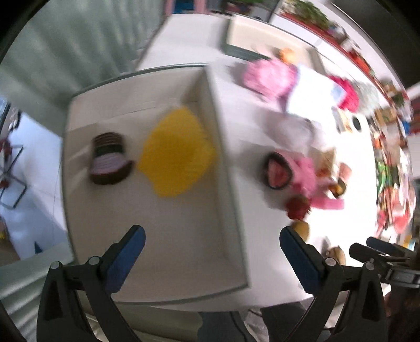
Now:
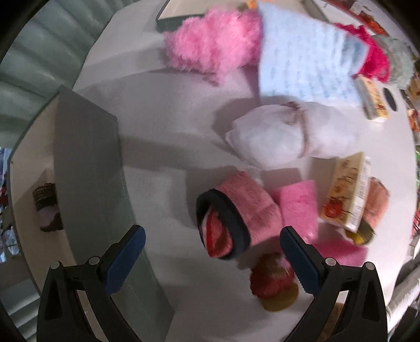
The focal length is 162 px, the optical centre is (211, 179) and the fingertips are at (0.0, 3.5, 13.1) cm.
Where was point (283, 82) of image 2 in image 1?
[297, 107]
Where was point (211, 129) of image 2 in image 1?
[262, 124]
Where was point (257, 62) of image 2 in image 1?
[286, 94]
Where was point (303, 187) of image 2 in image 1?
[308, 160]
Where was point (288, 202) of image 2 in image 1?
[303, 166]
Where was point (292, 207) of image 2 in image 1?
[305, 169]
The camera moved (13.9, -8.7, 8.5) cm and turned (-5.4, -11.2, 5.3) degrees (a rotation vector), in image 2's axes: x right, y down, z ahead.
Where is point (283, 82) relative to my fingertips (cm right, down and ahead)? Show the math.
In image 1: (297, 107)
Lens distortion: too large to triangulate
Estimated depth: about 15.4 cm
Right of the camera: about 8.6 cm
Down from the camera: about -11.6 cm
From the fingertips = (right, down, depth) - fingertips = (8.6, -11.6, 15.4) - (0.0, 3.5, 13.1) = (8.6, -15.1, 2.3) cm
Between the fingers? no
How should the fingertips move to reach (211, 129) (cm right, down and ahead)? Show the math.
In image 1: (262, 124)
Lens distortion: too large to triangulate
Estimated depth: about 16.5 cm
Right of the camera = (x - centre x) * depth / focal length = (211 - 211) * 16.5 / 162 = 0.0 cm
Down from the camera = (y - centre y) * depth / focal length = (129 - 179) * 16.5 / 162 = -5.1 cm
From the fingertips = (right, down, depth) - fingertips = (0.0, -5.1, 16.5) - (0.0, 3.5, 13.1) = (0.0, -8.6, 3.4) cm
Between the fingers? no
